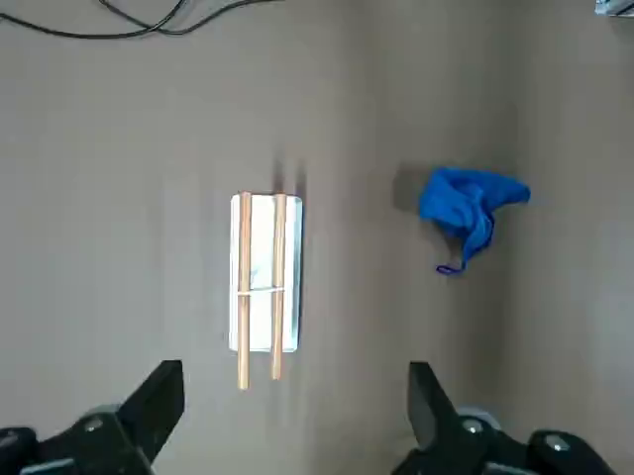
What's the depth to the point at x=263, y=424? In millimetres, please. Answer: 610
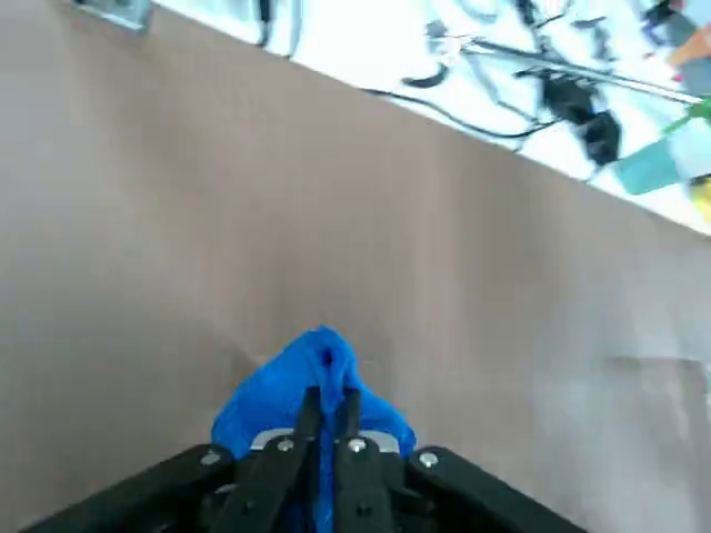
What's the depth to the point at x=123, y=113? In millimetres, please. Answer: 298
